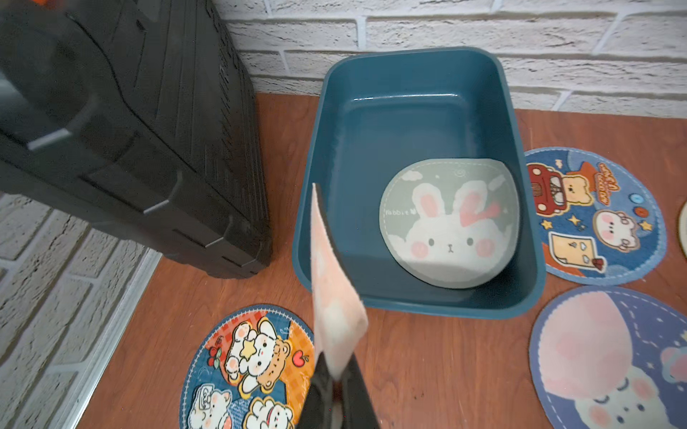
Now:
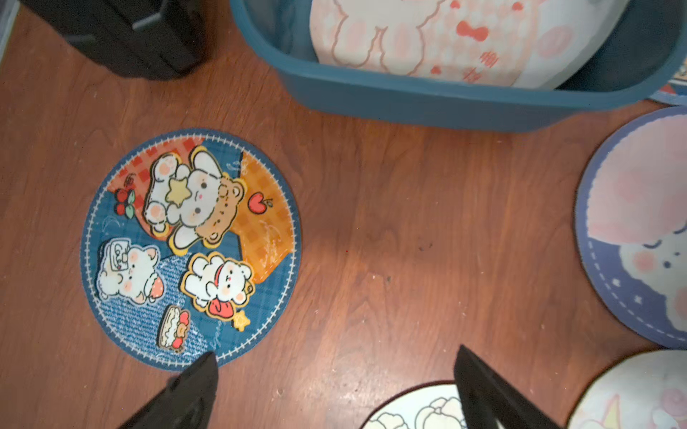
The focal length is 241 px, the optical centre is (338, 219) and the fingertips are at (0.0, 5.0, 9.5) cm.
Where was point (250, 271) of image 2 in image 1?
[292, 414]
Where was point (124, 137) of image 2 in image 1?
[219, 310]
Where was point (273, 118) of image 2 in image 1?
[310, 297]
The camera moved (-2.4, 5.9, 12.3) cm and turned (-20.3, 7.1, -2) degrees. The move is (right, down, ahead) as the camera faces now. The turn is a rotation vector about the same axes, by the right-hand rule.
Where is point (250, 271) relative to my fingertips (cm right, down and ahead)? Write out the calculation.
Match in image 1: (292, 414)
Lens distortion: small, but non-square pixels can throw off triangulation
Estimated depth ~ 19.6 cm
Right of the camera ~ -7.1 cm
Down from the camera ~ 4.0 cm
Offset = (right, down, depth) - fingertips = (-7.1, 4.0, 19.6) - (0.0, 5.0, 9.5) = (-7.1, -1.0, 10.1) cm
Between the fingers? no
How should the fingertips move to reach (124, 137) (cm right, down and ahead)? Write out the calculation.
Match in image 1: (219, 310)
Lens distortion: small, but non-square pixels can throw off triangulation
Estimated depth ~ 20.9 cm
Right of the camera ~ -18.6 cm
Down from the camera ~ -6.7 cm
Offset = (right, down, depth) - fingertips = (-18.6, -6.7, 20.9) - (0.0, 5.0, 9.5) = (-18.6, -11.7, 11.4) cm
Between the fingers? no
